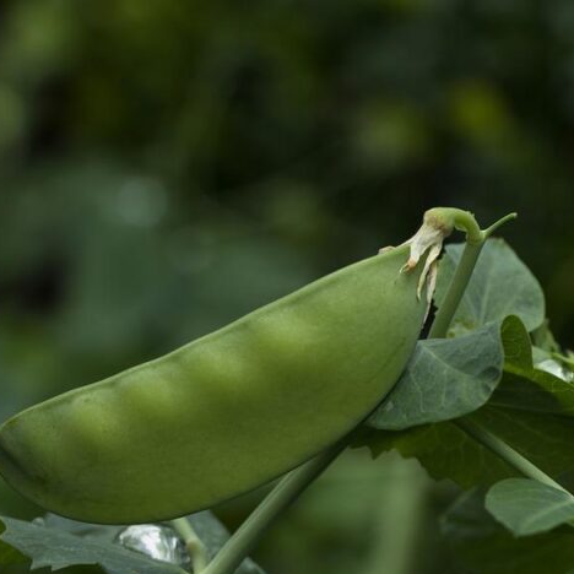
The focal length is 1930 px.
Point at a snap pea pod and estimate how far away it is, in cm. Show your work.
Pixel: (225, 401)
Edge pixels: (26, 494), (428, 296)
Apparent span = √((428 - 26)² + (494 - 296)²) = 448 px
Real span ≈ 6.6 cm
Distance = focal length · real span / apparent span = 1930 · 6.6 / 448 = 28.4 cm
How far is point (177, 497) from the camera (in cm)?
28.6
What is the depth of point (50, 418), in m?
0.284
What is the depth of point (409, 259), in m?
0.289
